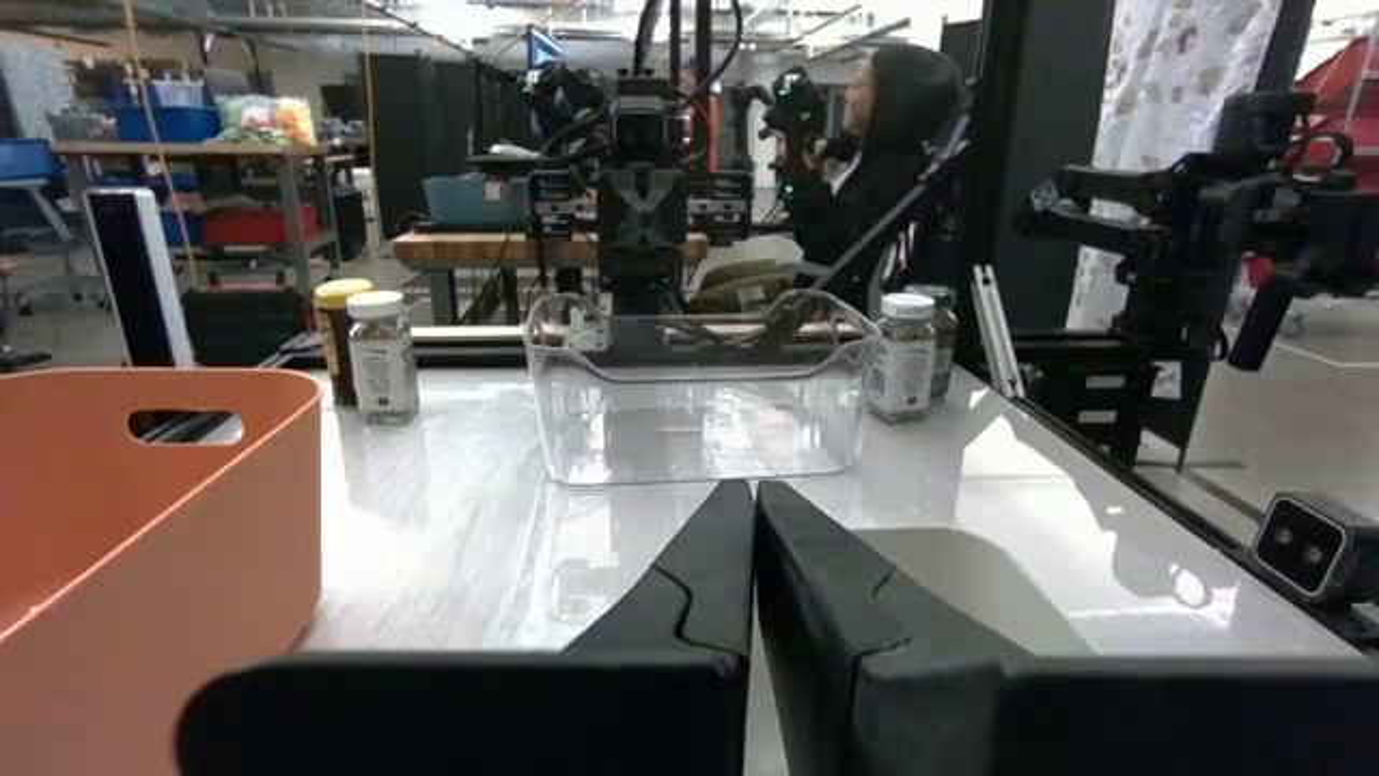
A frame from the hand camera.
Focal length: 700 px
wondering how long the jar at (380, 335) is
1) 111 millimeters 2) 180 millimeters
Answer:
1) 111 millimeters
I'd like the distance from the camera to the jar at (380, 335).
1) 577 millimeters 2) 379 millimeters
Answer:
1) 577 millimeters
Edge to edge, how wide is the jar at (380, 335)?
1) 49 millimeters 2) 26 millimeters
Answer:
1) 49 millimeters
